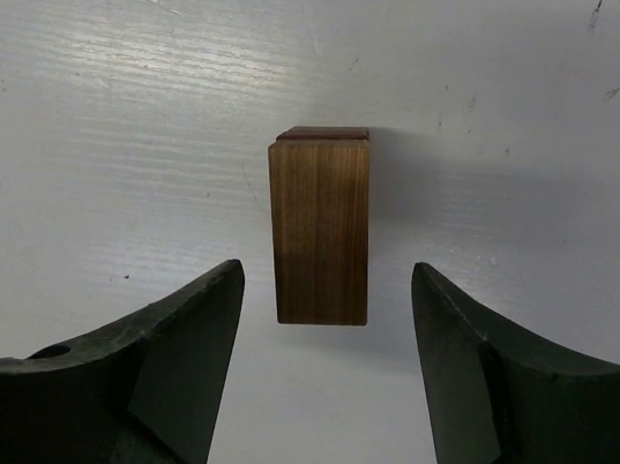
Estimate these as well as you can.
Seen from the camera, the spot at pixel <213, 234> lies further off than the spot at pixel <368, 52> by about 0.031 m.
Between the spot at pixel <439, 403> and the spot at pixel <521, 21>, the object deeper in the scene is the spot at pixel <521, 21>.
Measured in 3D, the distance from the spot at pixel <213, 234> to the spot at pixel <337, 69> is 0.084 m.
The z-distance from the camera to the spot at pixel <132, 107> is 0.180 m.
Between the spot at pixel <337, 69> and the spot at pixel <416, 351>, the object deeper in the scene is the spot at pixel <416, 351>.
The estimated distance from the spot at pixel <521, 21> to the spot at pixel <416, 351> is 0.139 m.
